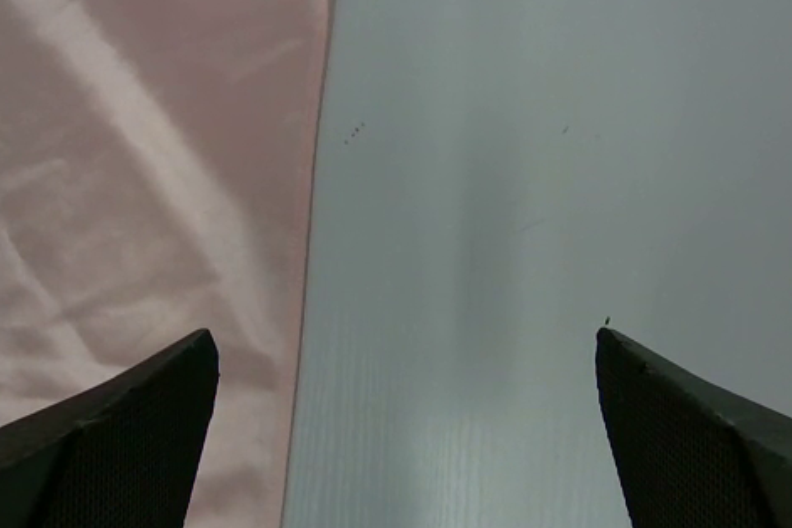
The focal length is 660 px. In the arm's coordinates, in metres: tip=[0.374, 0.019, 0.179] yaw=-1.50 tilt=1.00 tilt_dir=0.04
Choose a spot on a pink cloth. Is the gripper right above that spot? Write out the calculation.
Pink cloth: at (100, 64)
Spot straight below the gripper: (389, 325)
Gap right in the image ~ -0.142 m
Gap up in the image ~ 0.129 m
Image right, in the arm's axes = (cos(yaw), sin(yaw)) = (cos(-1.50), sin(-1.50)) = (0.071, -0.997)
Image up, in the arm's axes = (-sin(yaw), cos(yaw)) = (0.997, 0.071)
Move = gap right * image right + gap up * image up = -0.142 * (0.071, -0.997) + 0.129 * (0.997, 0.071) = (0.119, 0.151) m
New position = tip + move = (0.374, 0.019) + (0.119, 0.151) = (0.493, 0.170) m
Length of the move = sqrt(0.119**2 + 0.151**2) = 0.192 m
Lined up (within 0.02 m)? 0.192 >= 0.02, so no
